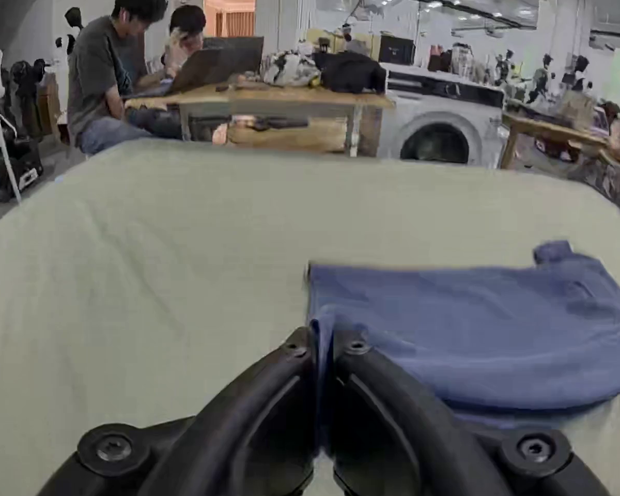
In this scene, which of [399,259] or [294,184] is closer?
[399,259]

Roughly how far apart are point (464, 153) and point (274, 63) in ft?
3.14

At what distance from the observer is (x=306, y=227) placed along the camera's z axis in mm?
569

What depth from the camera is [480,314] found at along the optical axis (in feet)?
1.27

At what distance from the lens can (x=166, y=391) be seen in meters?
0.28

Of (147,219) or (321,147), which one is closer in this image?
(147,219)

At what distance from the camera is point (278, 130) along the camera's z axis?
1.57 meters

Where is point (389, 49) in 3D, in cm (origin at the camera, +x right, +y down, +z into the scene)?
(192.6, -472.5, 580.9)

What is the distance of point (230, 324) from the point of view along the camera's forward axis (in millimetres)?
372

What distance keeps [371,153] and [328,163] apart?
47.8 centimetres

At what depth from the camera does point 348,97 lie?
3.188 feet

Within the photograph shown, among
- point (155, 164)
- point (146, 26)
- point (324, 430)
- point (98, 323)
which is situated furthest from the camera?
point (146, 26)

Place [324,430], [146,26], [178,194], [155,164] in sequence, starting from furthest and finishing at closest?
[146,26] → [155,164] → [178,194] → [324,430]

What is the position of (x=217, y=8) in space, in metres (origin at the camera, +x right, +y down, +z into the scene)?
(-1.883, -4.569, 4.223)

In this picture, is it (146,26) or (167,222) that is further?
(146,26)

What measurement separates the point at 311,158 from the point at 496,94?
922 millimetres

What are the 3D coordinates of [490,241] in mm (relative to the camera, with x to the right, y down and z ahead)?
(382, -2, 553)

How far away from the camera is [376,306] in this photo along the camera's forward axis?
40.5 cm

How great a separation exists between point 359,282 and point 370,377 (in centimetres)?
36.0

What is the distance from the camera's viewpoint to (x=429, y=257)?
1.671ft

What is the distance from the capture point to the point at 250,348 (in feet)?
1.14

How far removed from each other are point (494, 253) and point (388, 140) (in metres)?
0.82

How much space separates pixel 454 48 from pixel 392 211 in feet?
3.56
